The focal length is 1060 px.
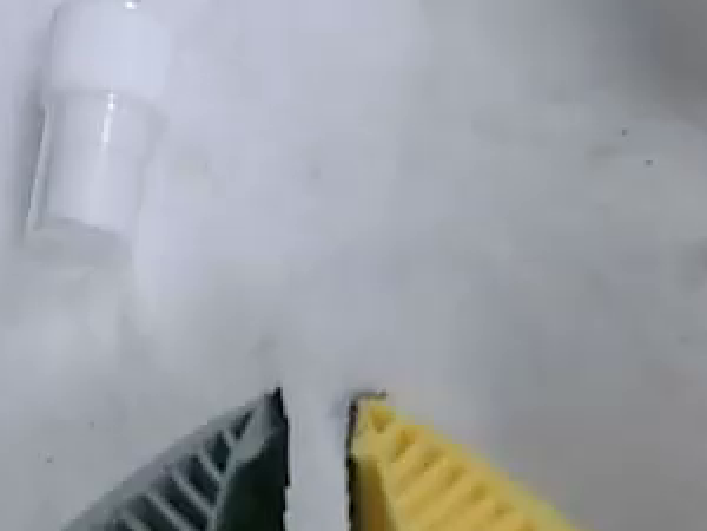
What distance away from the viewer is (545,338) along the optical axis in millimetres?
173

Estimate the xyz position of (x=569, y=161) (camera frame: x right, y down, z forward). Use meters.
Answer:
(0.037, -0.018, 0.183)

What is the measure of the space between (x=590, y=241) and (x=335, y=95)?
5.4 cm

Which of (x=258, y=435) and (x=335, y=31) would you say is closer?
(x=258, y=435)

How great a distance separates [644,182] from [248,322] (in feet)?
0.234

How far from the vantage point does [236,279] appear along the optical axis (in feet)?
0.608

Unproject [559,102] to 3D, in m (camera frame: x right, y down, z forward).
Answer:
(0.037, -0.029, 0.187)

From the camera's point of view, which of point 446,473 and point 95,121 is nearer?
point 446,473

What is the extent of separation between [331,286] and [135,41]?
0.060 meters

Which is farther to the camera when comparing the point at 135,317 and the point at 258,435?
the point at 135,317

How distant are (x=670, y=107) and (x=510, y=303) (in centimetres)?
4.5

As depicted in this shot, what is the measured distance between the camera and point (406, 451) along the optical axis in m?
0.121

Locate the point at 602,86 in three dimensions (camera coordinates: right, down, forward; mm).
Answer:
(44, -32, 187)

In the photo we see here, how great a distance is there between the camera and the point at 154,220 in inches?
7.49

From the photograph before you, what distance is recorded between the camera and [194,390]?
17.8 centimetres

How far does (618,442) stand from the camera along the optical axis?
0.165 m

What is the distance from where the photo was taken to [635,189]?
0.587 ft

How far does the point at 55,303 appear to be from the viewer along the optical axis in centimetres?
18.7

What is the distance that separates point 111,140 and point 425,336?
0.218ft

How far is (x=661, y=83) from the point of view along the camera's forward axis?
185 mm

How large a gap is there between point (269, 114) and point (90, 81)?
3.3 centimetres
